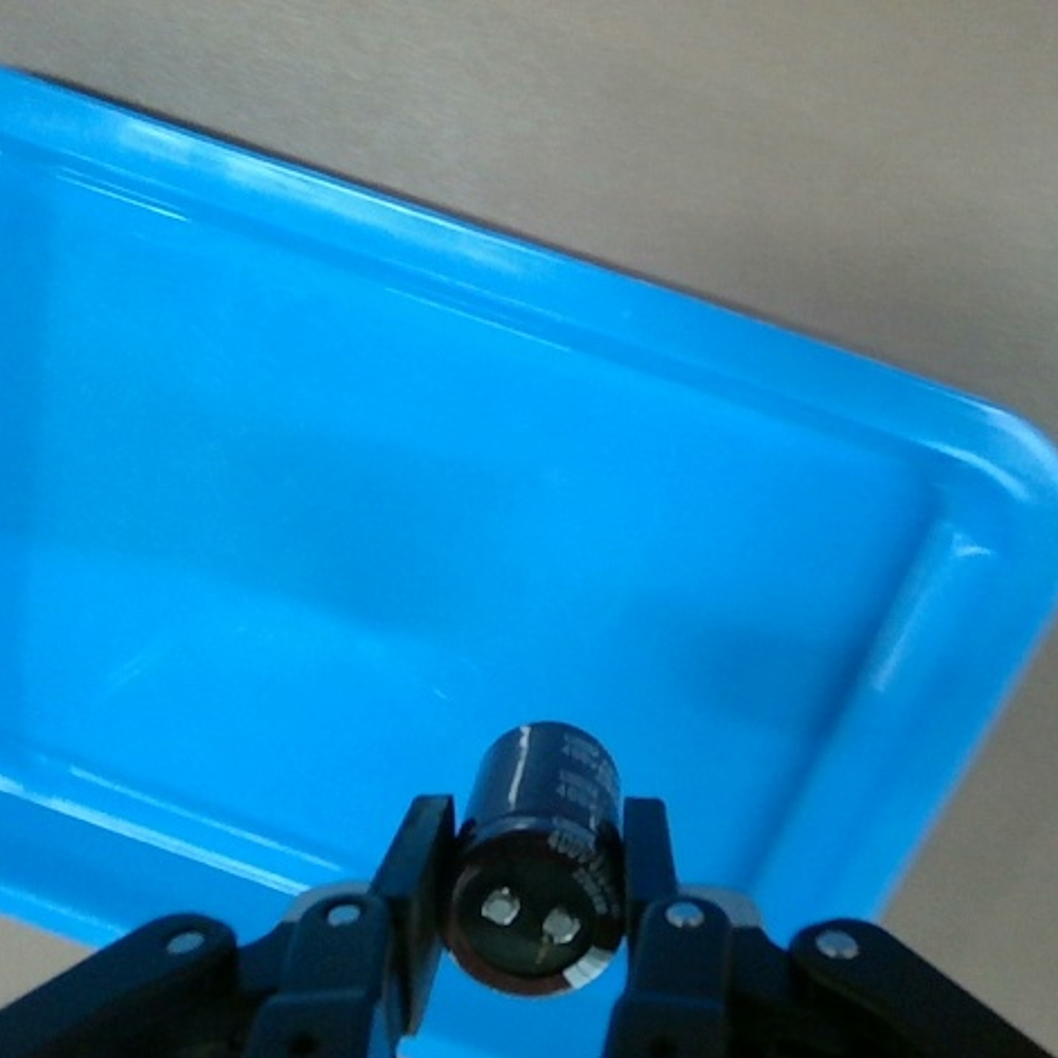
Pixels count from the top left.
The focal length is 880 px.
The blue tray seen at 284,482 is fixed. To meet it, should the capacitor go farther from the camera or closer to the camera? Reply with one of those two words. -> Farther
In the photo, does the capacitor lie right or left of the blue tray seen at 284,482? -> Right
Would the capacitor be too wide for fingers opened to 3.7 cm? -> No
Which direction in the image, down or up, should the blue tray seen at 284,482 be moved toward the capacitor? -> Down
